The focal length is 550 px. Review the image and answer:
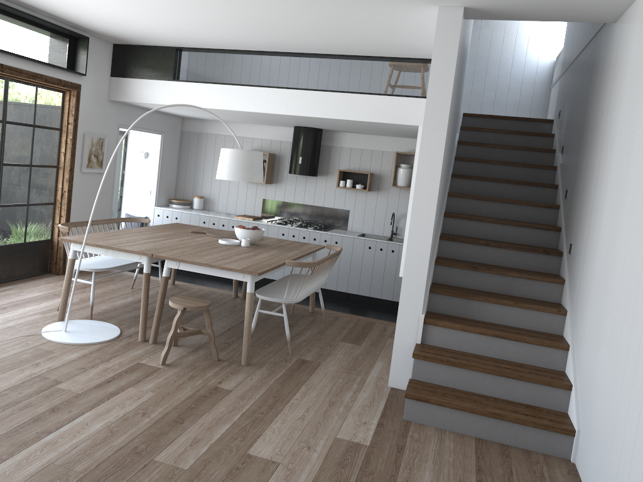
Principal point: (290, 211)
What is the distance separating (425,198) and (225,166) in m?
1.89

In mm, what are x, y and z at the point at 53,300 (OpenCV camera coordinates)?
(-2331, 888, 5491)

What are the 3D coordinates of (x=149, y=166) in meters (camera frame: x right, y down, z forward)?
(-2.11, -0.68, 8.34)

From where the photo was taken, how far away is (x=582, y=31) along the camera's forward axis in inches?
209

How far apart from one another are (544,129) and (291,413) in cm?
459

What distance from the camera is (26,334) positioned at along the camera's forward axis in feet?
14.7

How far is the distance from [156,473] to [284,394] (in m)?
1.28

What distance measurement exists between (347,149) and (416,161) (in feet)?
11.8

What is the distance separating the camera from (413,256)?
4134mm

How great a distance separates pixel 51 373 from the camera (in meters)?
3.78

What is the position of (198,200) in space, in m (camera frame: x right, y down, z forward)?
(-1.40, -0.17, 8.52)

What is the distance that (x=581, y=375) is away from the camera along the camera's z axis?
3.48 metres

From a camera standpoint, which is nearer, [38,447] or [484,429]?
[38,447]

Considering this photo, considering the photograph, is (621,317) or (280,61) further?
(280,61)

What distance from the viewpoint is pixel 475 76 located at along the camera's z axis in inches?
291

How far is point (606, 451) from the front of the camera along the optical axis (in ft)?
9.07

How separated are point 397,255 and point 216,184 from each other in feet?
10.0

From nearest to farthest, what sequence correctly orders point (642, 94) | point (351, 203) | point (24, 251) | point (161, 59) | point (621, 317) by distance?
1. point (621, 317)
2. point (642, 94)
3. point (24, 251)
4. point (161, 59)
5. point (351, 203)

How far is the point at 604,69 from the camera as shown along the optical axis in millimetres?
4090

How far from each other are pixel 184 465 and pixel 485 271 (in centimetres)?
282

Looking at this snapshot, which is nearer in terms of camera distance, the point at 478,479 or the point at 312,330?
the point at 478,479

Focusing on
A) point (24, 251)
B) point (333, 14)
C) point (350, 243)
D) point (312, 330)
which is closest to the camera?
point (333, 14)

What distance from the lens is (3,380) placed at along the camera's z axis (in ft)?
11.8
